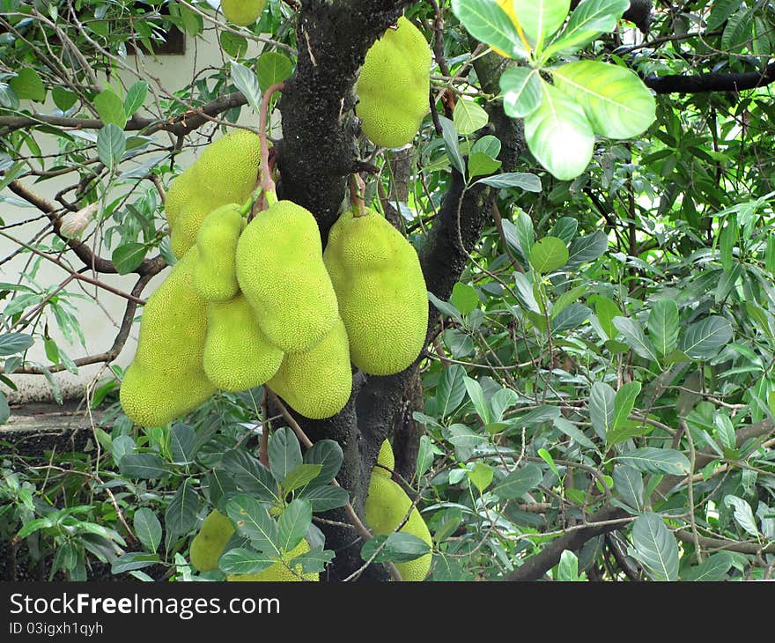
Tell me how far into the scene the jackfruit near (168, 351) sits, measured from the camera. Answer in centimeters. Approx. 255.3 cm.
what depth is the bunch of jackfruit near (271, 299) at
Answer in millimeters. Approx. 2366 mm.
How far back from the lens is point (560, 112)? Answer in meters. Approx. 1.725 m.
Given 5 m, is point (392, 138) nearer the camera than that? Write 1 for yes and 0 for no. 1
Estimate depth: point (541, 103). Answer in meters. Approx. 1.733 m.
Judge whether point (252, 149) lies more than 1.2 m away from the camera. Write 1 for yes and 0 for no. 1
